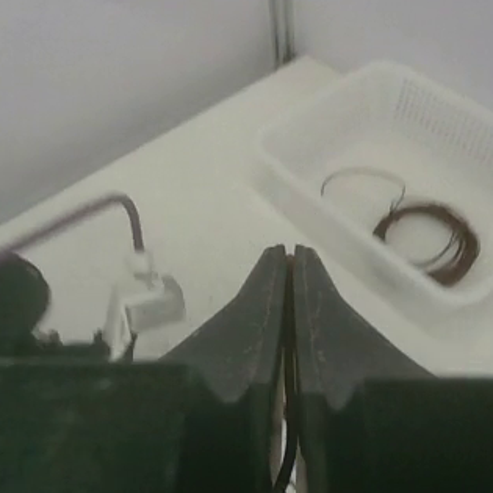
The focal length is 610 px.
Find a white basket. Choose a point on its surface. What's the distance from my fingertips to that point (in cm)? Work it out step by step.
Where the fingertips would meet: pixel (285, 269), depth ≈ 14.9 cm
White basket: pixel (385, 118), depth ≈ 88.8 cm
Forward = object depth - fingertip depth = 88.8 - 14.9 = 73.9 cm
Right of the fingertips ≈ 13.9 cm
Down from the fingertips ≈ -13.2 cm
Distance = √(forward² + right² + down²) = √(73.9² + 13.9² + (-13.2)²) = 76.3 cm
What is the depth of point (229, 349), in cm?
8.5
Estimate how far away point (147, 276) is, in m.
0.453
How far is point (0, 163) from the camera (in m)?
0.838
